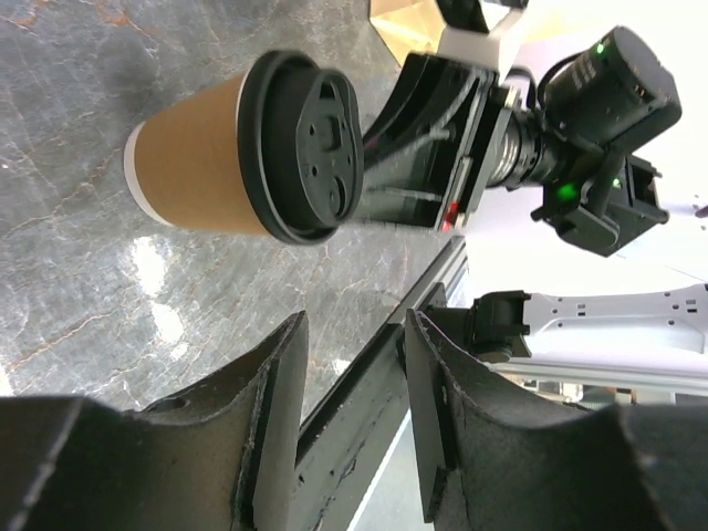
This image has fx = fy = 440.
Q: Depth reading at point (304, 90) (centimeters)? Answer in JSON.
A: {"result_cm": 16.9}
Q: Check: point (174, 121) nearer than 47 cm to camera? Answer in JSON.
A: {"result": true}
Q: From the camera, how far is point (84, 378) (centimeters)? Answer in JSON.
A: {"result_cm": 20.1}
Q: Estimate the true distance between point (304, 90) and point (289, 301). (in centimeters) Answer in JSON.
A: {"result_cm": 20.5}
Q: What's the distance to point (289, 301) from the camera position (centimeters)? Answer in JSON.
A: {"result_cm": 34.6}
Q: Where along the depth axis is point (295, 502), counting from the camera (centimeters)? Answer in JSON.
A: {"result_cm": 34.8}
